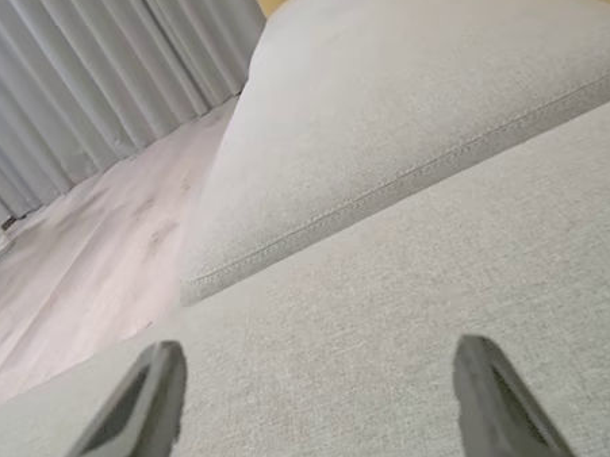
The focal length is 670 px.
What is the depth separation between the spot at pixel x=195, y=329 and the spot at pixel x=91, y=25, the farther of the two, in centimeters? Answer in JSON. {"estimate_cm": 334.9}
What is the depth separation between the spot at pixel x=219, y=352 and the spot at pixel x=349, y=107, the farther of the two, in centimeters? Answer in JSON. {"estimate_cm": 38.7}
What is the depth separation between the spot at pixel x=14, y=438 and the spot at pixel x=248, y=43, the farther of the two, in centimeters? Answer in JSON. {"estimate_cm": 336.0}
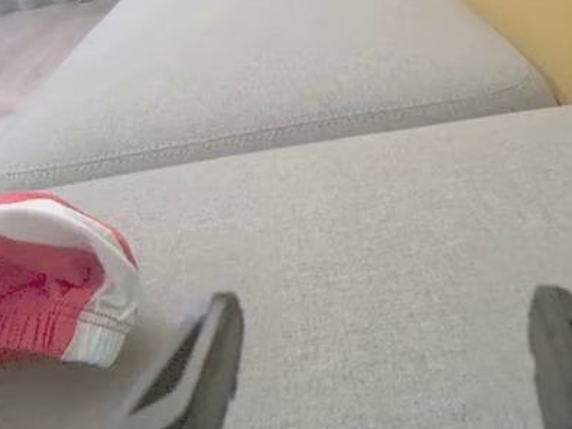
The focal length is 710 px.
What is the depth separation between the spot at pixel x=392, y=288 and the spot at pixel x=80, y=96, the farther of the two, in centimeters? Answer in JSON. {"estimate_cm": 45.1}
What is the depth separation between the spot at pixel x=117, y=328 and the spot at pixel x=276, y=217, the farther of the two, in centimeters? Answer in JSON. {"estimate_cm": 11.3}
